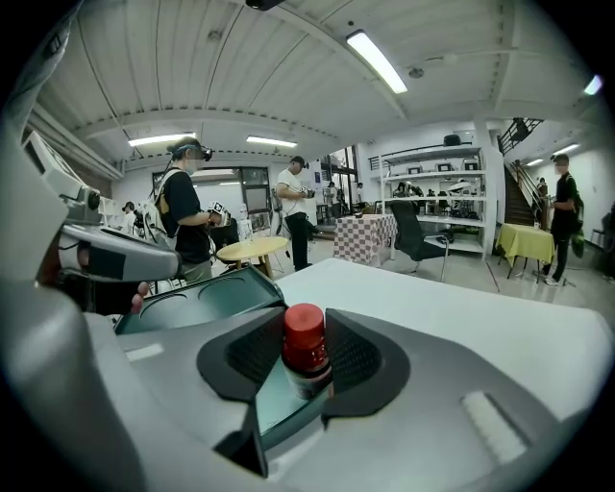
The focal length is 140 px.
In this photo, of point (431, 177) and point (278, 128), the one closer to the camera is point (431, 177).
In this photo, of point (316, 115) and point (332, 158), the one closer to the camera is point (316, 115).
Of point (331, 275) and point (336, 250), the one with the larger depth is point (336, 250).
The estimated depth of point (233, 127) from the camera is 2.48 meters.
Taking depth into account, point (278, 128) and point (332, 158) are 3.10 meters apart.
The vector from point (431, 177) to point (316, 115) has a length of 2.58 meters.
